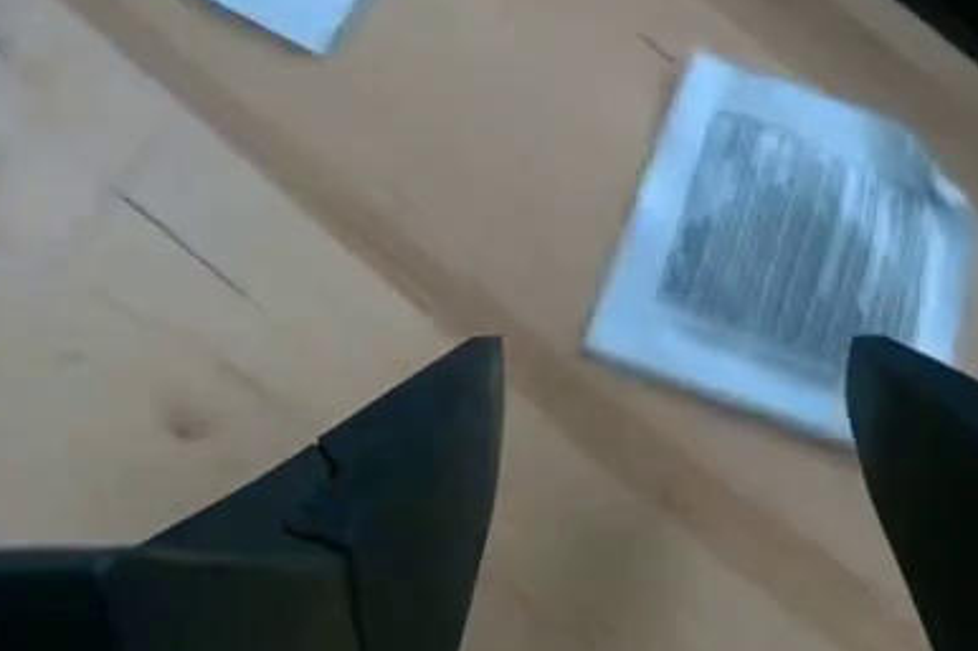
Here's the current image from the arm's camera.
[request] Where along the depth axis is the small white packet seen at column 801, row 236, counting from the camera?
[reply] 0.136 m
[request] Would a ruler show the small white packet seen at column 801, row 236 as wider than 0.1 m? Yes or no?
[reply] No
